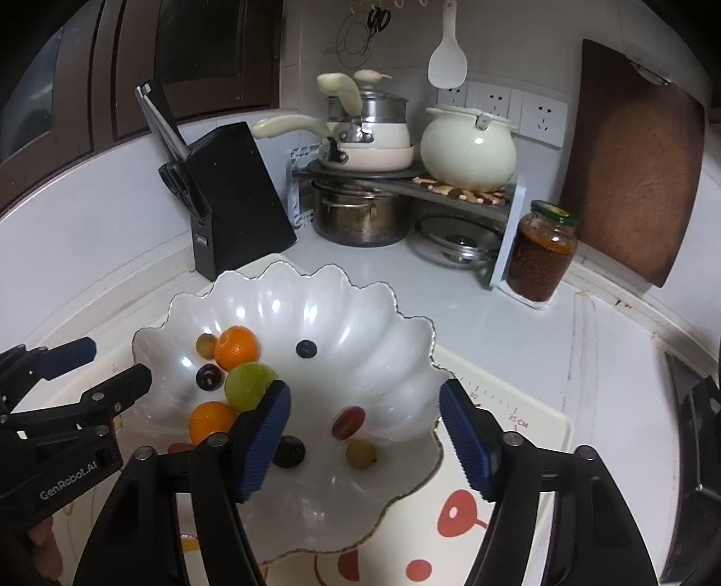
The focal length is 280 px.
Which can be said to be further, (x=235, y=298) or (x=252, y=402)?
(x=235, y=298)

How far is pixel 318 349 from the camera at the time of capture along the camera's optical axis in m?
0.287

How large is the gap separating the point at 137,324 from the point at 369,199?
16.35 inches

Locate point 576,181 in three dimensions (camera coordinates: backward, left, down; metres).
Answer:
(-0.336, -0.365, -0.221)

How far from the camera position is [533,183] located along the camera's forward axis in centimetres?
41.2

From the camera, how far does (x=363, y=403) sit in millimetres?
241

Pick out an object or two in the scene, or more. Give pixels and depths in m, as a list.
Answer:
- red grape (348, 422): 0.209 m
- yellowish fruit (360, 453): 0.191 m

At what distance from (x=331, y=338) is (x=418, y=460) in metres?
0.166

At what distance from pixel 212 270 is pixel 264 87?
414 millimetres

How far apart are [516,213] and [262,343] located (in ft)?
1.140

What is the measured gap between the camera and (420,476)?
5.40 inches

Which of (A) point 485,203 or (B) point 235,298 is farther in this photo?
(A) point 485,203

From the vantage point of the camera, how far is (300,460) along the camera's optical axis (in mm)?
185

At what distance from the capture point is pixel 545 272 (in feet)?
1.142

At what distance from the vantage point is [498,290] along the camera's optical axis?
411 mm

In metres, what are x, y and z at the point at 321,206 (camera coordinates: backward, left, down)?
(-0.472, 0.078, -0.186)

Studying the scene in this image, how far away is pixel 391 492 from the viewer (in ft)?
0.469

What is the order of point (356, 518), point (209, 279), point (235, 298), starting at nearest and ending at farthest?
point (356, 518)
point (235, 298)
point (209, 279)
